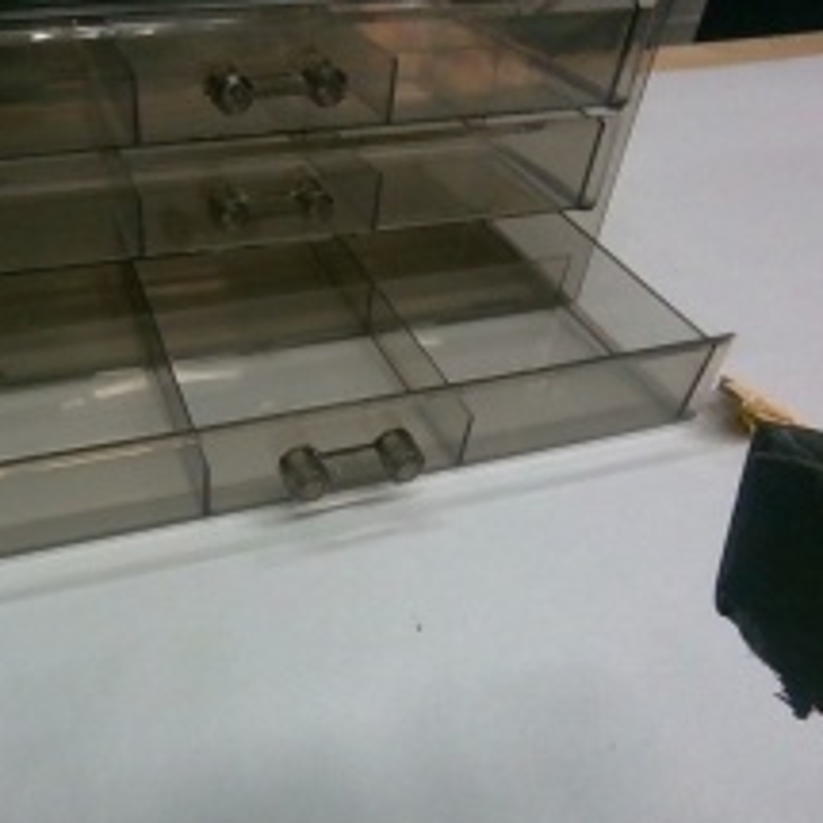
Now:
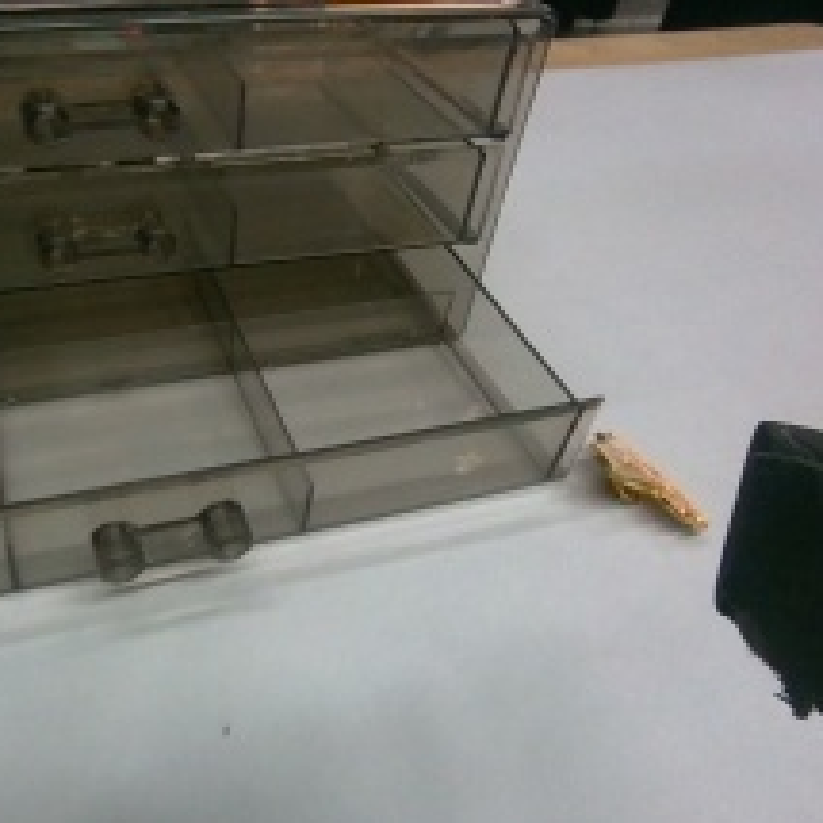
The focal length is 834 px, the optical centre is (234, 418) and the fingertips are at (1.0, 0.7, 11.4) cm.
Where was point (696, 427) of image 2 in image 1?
[812, 372]
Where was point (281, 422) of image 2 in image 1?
[432, 364]
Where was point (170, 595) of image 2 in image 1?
[348, 517]
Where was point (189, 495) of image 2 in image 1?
[365, 422]
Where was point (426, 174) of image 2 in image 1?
[548, 143]
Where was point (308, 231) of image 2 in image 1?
[447, 197]
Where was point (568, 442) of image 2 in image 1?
[698, 382]
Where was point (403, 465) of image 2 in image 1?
[550, 400]
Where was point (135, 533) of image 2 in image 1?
[319, 457]
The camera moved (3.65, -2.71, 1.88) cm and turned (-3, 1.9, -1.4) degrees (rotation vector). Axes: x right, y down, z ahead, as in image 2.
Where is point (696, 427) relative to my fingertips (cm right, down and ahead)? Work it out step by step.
Match in image 1: (812, 372)
Lens distortion: small
Without the rotation = (812, 372) rotated by (3, -1.9, 1.4) degrees = (775, 343)
Disparity in y = 343 − 427 = -84 px
Pixels from centre = 343 − 418 = -75 px
Depth = (focal length × move down − pixels from centre × move ahead) ÷ disparity = (834 × (-2.71) − (-75) × 1.88) ÷ (-84) = (-2260.14 − (-141)) ÷ (-84) = -2119.14 ÷ (-84) = 25.2 cm
Right of the camera = (x − centre x) × depth ÷ focal length = (696 − 234) × 25.2 ÷ 834 = 14.0 cm
Down from the camera = (y − centre y) × depth ÷ focal length = (427 − 418) × 25.2 ÷ 834 = 0.3 cm
Offset = (right, down, depth) − fingertips = (14.0, 0.3, 25.2) − (1.0, 0.7, 11.4) = (13.0, -0.4, 13.8) cm
Would closing now pinch that exact spot? no
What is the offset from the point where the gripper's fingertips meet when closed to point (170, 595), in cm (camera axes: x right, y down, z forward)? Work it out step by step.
Match in image 1: (348, 517)
Lens distortion: small
Without the rotation = (348, 517) rotated by (3, -1.9, 1.4) degrees = (318, 475)
Disparity in x = 318 − 170 = 148 px
Pixels from centre = 318 − 234 = 84 px
Depth = (focal length × move right − pixels from centre × move ahead) ÷ disparity = (834 × 3.65 − 84 × 1.88) ÷ 148 = (3044.1 − 157.92) ÷ 148 = 2886.18 ÷ 148 = 19.5 cm
Right of the camera = (x − centre x) × depth ÷ focal length = (170 − 234) × 19.5 ÷ 834 = -1.5 cm
Down from the camera = (y − centre y) × depth ÷ focal length = (595 − 418) × 19.5 ÷ 834 = 4.1 cm
Offset = (right, down, depth) − fingertips = (-1.5, 4.1, 19.5) − (1.0, 0.7, 11.4) = (-2.5, 3.4, 8.1) cm
Would closing now pinch that exact spot? no
